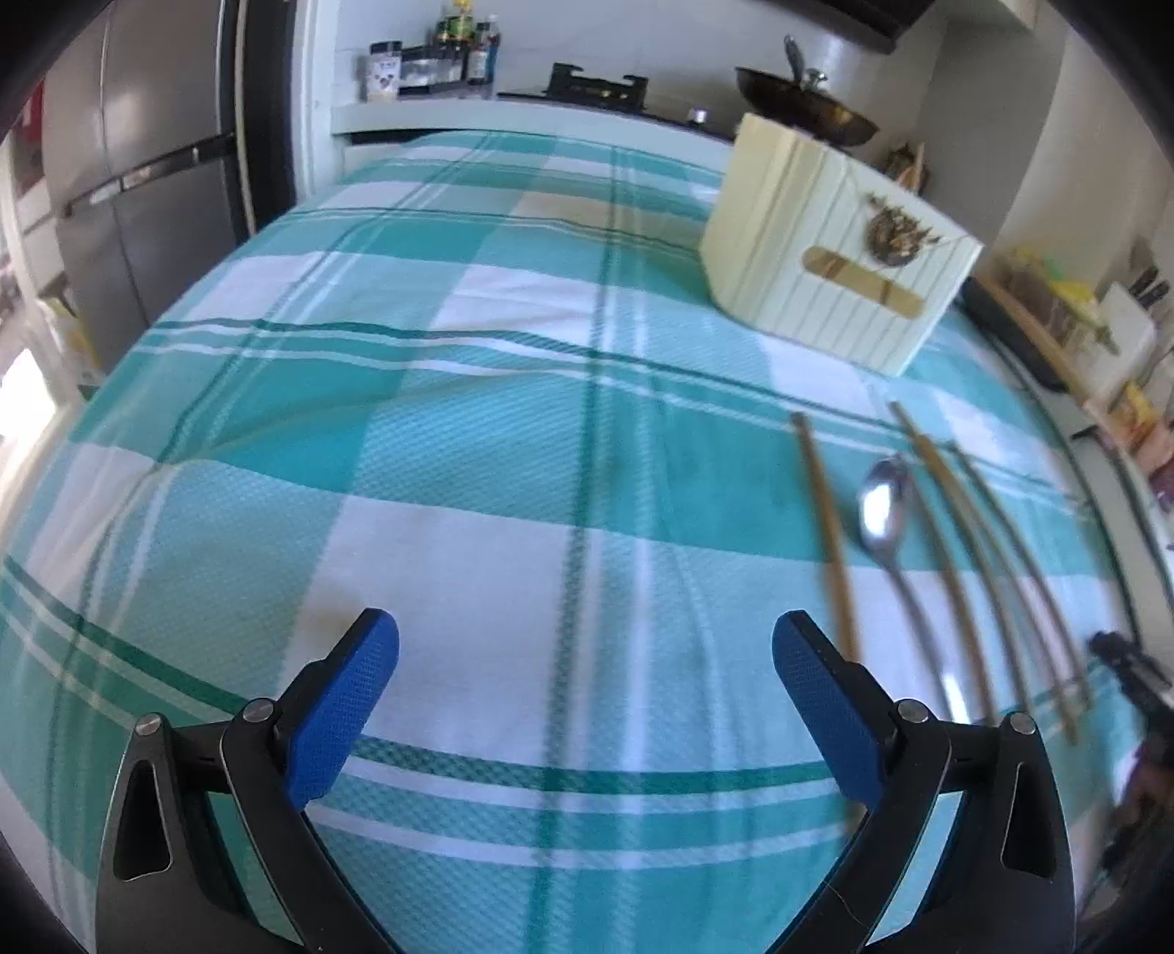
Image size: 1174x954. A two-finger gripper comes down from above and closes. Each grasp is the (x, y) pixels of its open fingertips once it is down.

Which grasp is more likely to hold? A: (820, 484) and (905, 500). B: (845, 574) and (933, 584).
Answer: A

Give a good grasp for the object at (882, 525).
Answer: [[834, 508], [909, 520]]

